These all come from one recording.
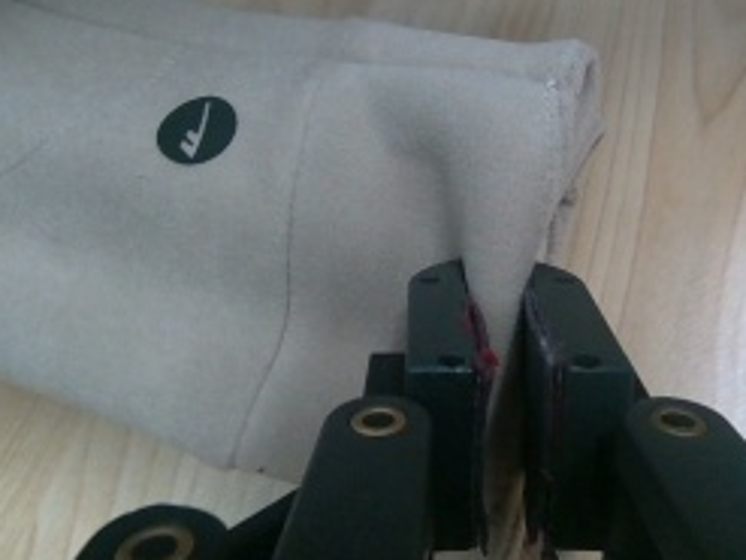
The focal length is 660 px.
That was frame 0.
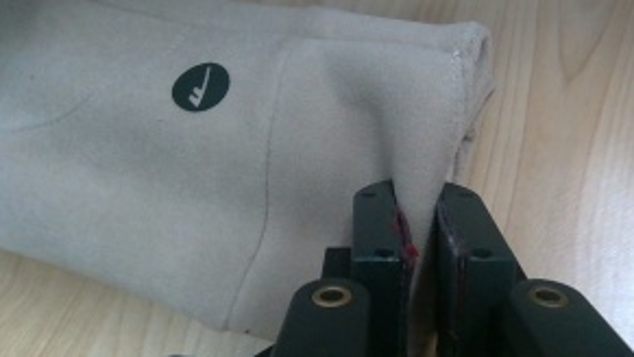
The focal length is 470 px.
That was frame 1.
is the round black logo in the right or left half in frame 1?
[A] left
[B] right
A
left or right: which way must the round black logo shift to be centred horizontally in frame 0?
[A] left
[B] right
B
